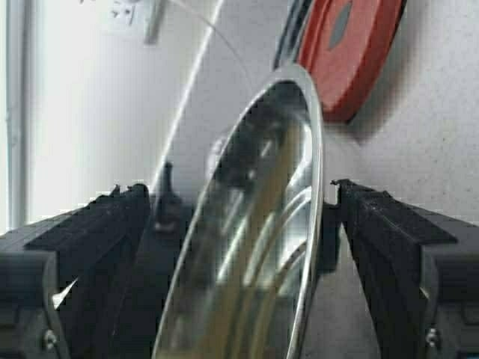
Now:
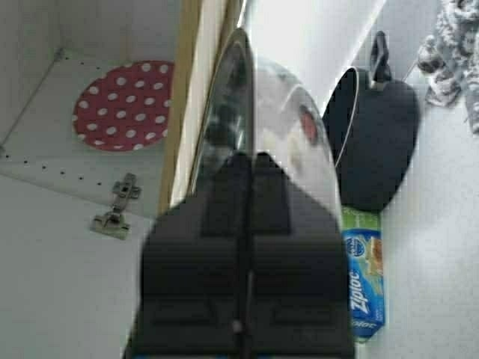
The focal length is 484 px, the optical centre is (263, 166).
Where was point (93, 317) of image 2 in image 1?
out of view
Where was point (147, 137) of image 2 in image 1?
out of view
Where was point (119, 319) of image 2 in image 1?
out of view
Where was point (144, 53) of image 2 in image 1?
out of view
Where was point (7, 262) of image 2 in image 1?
out of view
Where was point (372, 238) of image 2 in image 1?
out of view
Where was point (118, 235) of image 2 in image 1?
out of view
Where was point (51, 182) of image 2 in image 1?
out of view
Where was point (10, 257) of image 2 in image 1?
out of view
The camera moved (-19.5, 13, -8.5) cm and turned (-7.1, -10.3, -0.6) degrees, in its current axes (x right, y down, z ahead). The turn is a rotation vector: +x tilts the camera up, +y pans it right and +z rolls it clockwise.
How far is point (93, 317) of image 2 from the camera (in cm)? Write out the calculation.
Match in image 1: out of view, so can't triangulate
Estimated depth ≈ 67.8 cm
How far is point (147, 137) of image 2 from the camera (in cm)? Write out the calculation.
Match in image 1: out of view, so can't triangulate
Estimated depth ≈ 82.5 cm
